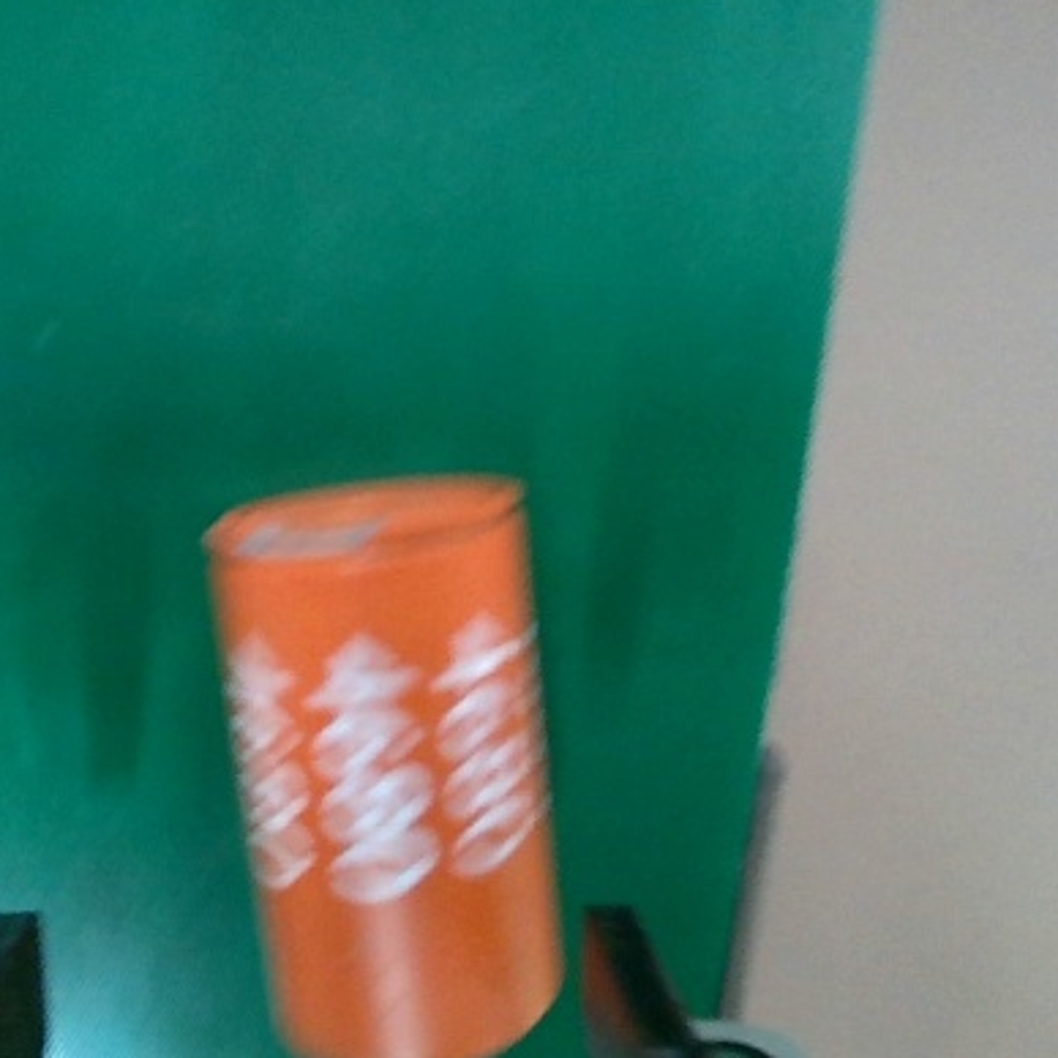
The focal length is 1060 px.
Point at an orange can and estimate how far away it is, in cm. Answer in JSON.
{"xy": [372, 601], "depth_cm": 13.4}
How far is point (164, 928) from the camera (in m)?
0.185
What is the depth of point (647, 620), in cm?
18.4
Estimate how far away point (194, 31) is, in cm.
15.9
